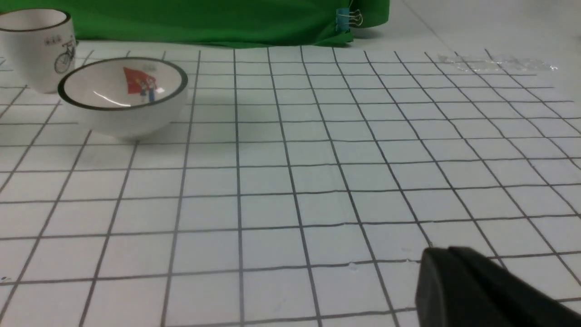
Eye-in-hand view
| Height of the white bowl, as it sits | 0.054 metres. |
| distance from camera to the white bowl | 0.439 metres. |
